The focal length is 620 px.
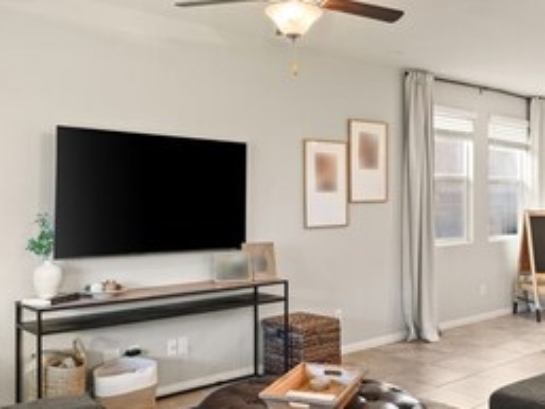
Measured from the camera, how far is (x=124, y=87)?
14.1 feet

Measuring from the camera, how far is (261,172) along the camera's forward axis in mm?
4988

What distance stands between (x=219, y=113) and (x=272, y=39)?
0.71 metres

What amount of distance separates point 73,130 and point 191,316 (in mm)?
1546

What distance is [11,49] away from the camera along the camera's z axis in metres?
3.86

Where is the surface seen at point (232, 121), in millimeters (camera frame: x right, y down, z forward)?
(-289, -636, 4825)

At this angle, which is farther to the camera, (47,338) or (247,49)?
(247,49)

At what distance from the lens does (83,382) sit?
3.82 meters

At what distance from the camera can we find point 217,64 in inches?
187

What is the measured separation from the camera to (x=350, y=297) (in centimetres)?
560

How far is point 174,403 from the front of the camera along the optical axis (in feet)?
14.1

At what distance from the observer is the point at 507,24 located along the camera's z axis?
432 centimetres

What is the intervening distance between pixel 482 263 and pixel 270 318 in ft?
10.4

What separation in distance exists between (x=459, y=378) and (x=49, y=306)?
2974 millimetres

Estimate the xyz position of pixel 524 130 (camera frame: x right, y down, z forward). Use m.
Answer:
(3.14, -0.92, 7.44)

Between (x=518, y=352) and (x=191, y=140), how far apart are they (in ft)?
11.2

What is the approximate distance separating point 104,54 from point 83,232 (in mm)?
1180

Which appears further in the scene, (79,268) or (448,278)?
(448,278)

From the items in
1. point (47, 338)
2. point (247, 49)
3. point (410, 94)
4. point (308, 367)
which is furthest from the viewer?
point (410, 94)

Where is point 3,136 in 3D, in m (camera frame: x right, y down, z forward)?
(-1.56, -0.40, 3.83)

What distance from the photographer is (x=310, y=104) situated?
5.30m

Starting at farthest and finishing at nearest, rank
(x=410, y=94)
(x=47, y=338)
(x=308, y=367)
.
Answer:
1. (x=410, y=94)
2. (x=47, y=338)
3. (x=308, y=367)

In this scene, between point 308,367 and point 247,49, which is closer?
point 308,367
